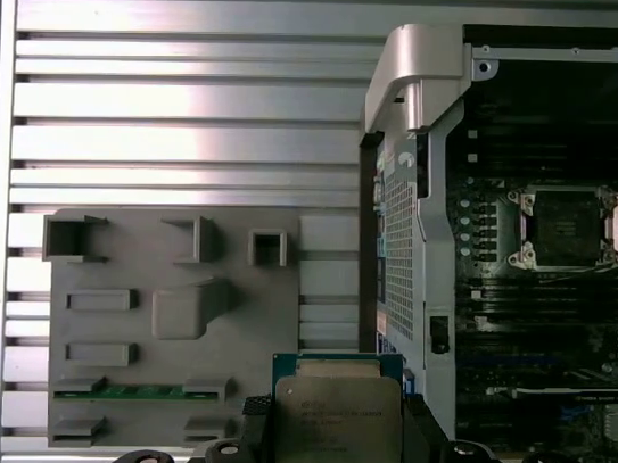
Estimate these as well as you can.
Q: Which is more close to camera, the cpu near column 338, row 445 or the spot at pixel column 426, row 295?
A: cpu near column 338, row 445
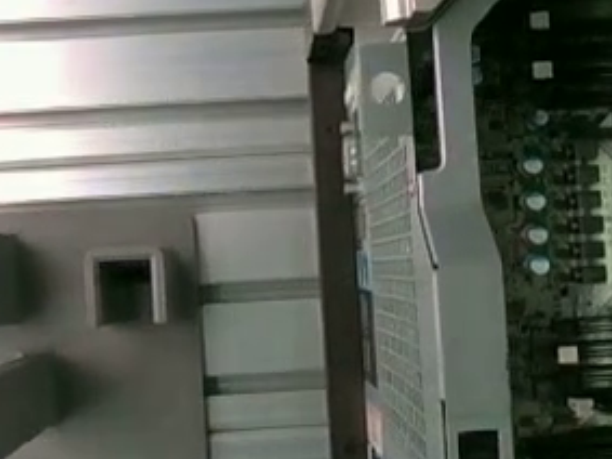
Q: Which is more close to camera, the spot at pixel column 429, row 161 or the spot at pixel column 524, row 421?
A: spot at pixel column 429, row 161
